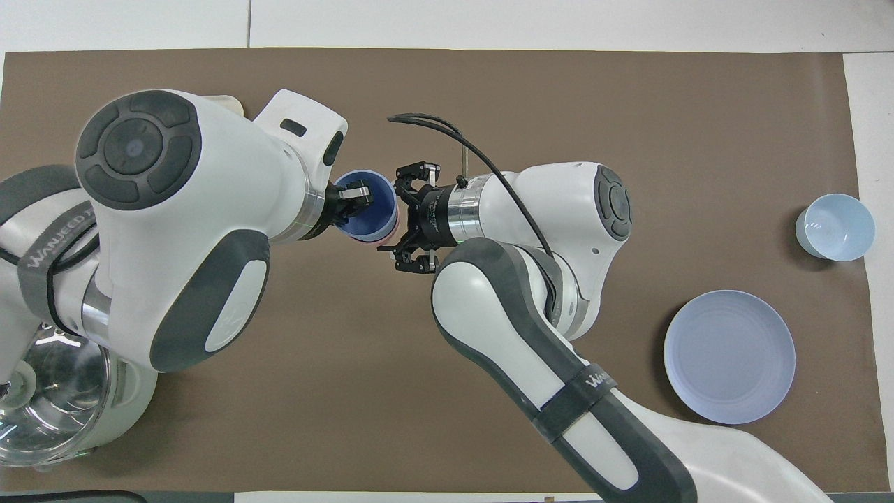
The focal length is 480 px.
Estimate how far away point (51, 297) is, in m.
0.288
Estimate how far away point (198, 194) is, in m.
0.262
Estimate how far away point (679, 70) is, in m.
0.891
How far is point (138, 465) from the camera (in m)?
0.812
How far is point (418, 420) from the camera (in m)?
0.826
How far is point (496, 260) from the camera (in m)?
0.381
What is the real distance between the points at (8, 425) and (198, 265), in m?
0.734
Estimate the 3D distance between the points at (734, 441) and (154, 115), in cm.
42.1
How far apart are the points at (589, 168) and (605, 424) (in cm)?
21.7
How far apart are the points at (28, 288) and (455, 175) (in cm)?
66.6
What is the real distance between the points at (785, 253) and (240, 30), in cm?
108.4
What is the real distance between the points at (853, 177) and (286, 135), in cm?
99.9
